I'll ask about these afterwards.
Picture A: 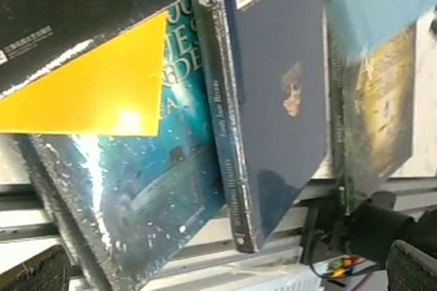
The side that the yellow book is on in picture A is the left.
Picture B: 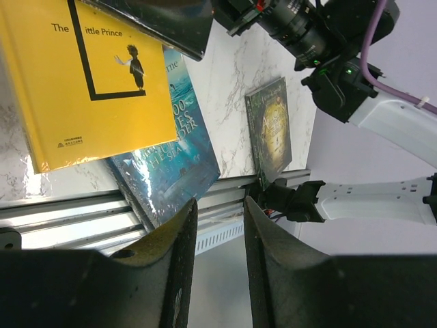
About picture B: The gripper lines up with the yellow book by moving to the left.
